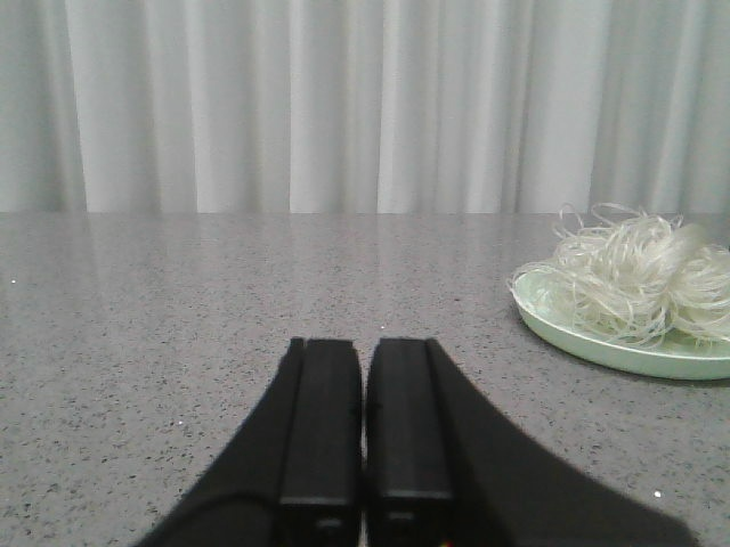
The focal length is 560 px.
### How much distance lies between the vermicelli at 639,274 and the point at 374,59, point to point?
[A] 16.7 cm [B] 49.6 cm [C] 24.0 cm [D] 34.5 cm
[B] 49.6 cm

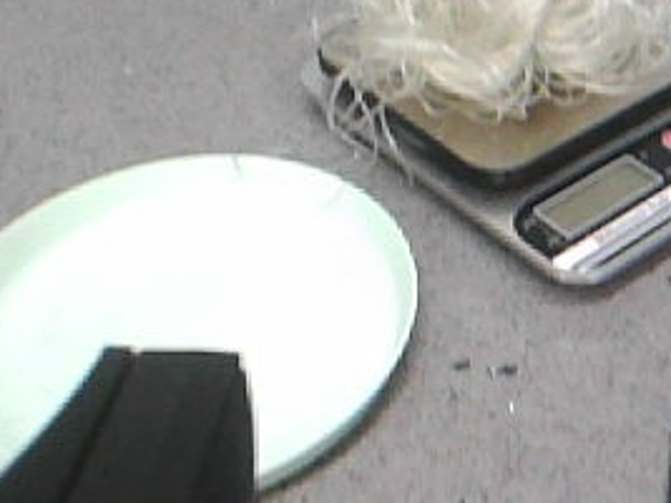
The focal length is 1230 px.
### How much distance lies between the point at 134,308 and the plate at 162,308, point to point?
1.1 cm.

